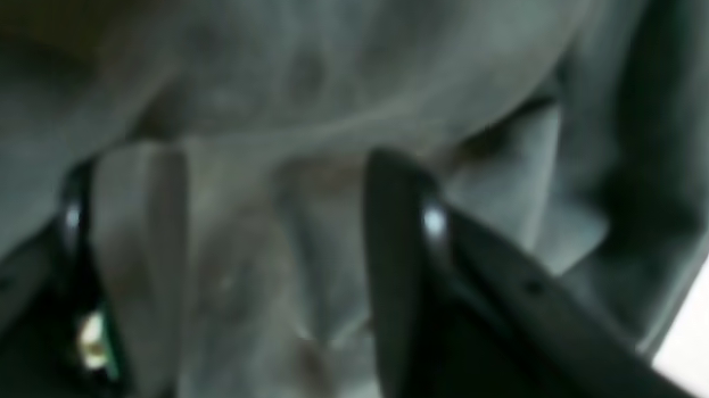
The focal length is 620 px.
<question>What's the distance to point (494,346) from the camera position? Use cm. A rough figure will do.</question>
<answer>Its depth is about 8 centimeters.</answer>
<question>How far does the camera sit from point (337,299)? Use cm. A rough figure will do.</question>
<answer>That's 19 centimeters.</answer>
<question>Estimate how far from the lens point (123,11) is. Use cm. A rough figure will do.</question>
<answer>The depth is 15 centimeters.</answer>
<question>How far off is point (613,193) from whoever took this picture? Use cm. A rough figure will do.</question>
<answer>It's roughly 21 centimeters from the lens.</answer>
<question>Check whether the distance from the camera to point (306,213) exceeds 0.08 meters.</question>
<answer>Yes.</answer>
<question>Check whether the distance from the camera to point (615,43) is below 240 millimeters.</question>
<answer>Yes.</answer>
